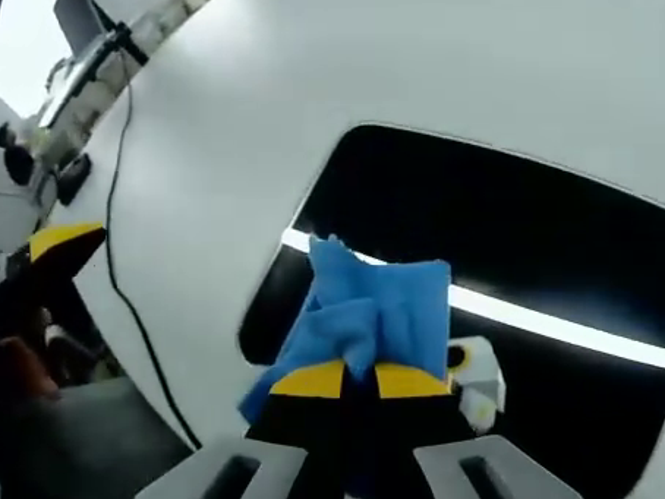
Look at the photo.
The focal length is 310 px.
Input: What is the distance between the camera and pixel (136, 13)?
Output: 2571 millimeters
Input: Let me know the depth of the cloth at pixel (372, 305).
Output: 114 millimeters
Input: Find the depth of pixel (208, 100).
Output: 277 millimeters
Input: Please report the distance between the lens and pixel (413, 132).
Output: 165 millimeters
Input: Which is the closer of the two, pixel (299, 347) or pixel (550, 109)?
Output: pixel (299, 347)
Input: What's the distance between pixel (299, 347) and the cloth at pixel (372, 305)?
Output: 34 millimeters
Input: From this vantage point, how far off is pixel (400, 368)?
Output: 101 millimeters
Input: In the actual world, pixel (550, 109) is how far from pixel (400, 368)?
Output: 172 millimeters
